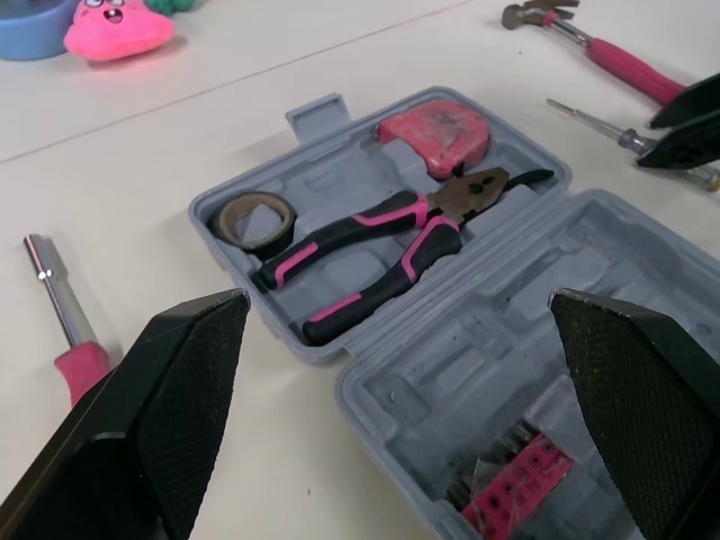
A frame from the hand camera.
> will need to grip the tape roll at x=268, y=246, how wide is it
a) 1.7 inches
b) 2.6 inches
a) 1.7 inches
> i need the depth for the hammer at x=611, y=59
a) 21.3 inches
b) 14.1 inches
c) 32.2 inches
b) 14.1 inches
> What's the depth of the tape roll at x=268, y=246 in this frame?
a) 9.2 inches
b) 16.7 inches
a) 9.2 inches
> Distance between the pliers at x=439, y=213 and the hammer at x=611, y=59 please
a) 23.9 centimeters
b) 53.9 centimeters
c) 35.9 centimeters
a) 23.9 centimeters
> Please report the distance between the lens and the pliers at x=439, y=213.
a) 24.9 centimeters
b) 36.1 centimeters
a) 24.9 centimeters
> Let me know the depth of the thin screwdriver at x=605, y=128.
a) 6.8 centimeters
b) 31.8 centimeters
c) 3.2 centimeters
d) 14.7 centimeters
b) 31.8 centimeters
